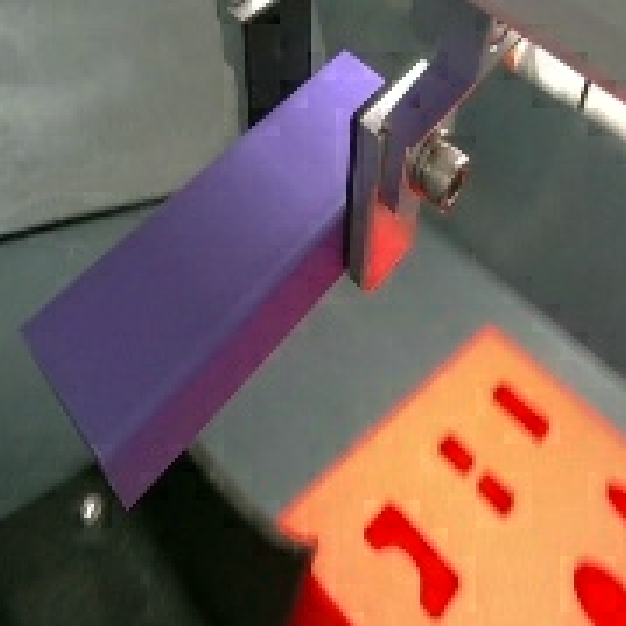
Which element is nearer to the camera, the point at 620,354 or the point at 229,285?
the point at 229,285

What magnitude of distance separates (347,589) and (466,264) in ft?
1.317

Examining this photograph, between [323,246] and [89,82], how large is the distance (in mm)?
379

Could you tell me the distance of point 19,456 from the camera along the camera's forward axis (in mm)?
275

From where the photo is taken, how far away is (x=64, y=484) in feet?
0.867

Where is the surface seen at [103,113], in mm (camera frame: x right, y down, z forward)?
(-171, -122, 437)

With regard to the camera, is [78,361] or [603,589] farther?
[603,589]

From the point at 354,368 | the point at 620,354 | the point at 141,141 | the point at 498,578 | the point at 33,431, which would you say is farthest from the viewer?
the point at 620,354

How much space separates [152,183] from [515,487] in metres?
0.334

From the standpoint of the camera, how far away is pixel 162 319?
111mm

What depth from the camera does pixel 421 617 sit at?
228 millimetres

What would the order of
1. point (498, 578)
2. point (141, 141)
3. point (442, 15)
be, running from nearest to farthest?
point (442, 15) < point (498, 578) < point (141, 141)

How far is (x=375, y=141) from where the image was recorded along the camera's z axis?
106mm

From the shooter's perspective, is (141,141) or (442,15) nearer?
(442,15)

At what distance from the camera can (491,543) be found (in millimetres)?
266

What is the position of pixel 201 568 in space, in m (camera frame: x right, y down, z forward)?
(-0.051, 0.088, 0.249)

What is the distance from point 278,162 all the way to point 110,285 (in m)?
0.044

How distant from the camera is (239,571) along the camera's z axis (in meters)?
0.230

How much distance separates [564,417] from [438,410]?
0.096 meters

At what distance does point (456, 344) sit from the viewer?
0.472 m

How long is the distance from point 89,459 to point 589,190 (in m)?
0.470

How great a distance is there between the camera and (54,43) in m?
0.415

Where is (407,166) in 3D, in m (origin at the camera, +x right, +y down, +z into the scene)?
(0.019, -0.022, 0.110)
